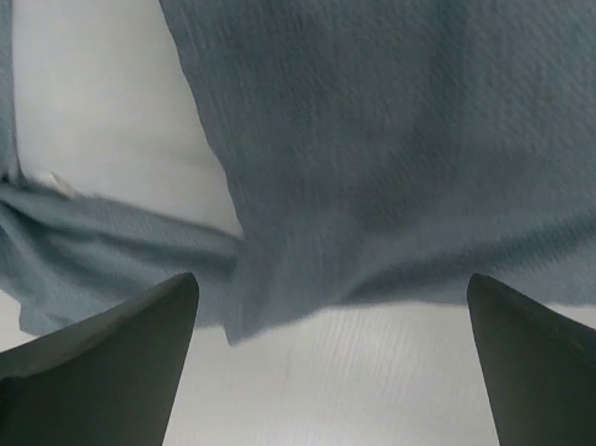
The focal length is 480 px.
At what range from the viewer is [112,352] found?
0.099 m

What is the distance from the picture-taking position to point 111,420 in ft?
0.324

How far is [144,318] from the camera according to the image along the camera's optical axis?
11.5 centimetres

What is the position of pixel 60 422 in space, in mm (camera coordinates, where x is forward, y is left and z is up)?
(81, 39, -33)

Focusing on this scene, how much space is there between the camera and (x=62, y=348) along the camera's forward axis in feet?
0.304

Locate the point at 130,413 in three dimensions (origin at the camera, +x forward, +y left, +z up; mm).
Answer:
(108, 37, -42)

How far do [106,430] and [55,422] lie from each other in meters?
0.019

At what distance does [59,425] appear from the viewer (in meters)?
0.081

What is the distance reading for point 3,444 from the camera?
0.223 ft

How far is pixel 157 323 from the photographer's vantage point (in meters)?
0.124

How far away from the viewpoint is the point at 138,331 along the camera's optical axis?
111 mm

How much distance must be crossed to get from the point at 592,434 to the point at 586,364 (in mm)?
12

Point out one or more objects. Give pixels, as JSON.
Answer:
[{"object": "exposed pillow", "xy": [111, 116]}]

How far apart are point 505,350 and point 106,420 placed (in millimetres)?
93
